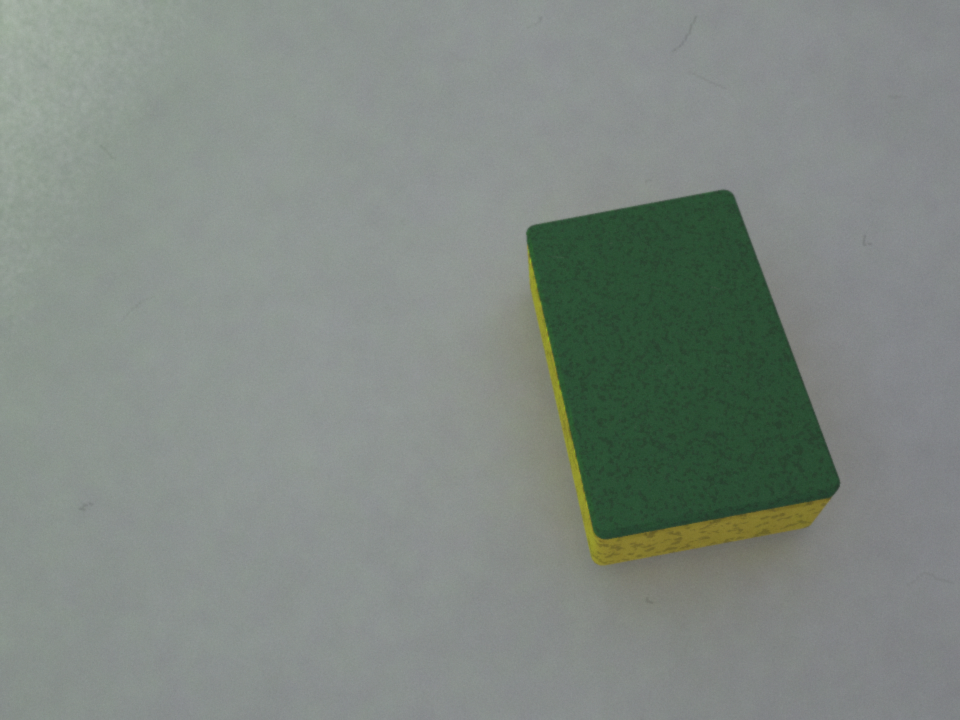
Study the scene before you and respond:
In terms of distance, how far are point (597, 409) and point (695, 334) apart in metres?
0.036

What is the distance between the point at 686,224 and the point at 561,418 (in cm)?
7.0

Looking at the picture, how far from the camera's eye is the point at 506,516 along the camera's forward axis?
0.903 feet

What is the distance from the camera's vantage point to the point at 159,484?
0.290m

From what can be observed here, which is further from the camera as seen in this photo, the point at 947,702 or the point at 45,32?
the point at 45,32

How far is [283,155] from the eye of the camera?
1.141ft

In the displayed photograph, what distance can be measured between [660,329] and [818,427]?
50 mm

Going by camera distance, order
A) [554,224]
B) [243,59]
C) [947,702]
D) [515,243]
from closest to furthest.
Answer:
1. [947,702]
2. [554,224]
3. [515,243]
4. [243,59]

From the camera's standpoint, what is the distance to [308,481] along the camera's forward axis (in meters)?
0.286

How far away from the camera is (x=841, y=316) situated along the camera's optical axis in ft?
0.972

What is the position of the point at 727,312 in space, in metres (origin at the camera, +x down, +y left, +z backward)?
(-0.014, -0.071, -0.263)

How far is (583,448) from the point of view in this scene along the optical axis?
0.813ft

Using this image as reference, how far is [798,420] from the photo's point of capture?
0.808 feet

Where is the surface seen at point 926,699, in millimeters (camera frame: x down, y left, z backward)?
(89, -118, -242)

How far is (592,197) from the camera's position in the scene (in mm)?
326

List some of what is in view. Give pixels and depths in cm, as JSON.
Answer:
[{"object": "sponge", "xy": [674, 380], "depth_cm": 25.5}]

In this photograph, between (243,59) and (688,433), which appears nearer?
(688,433)
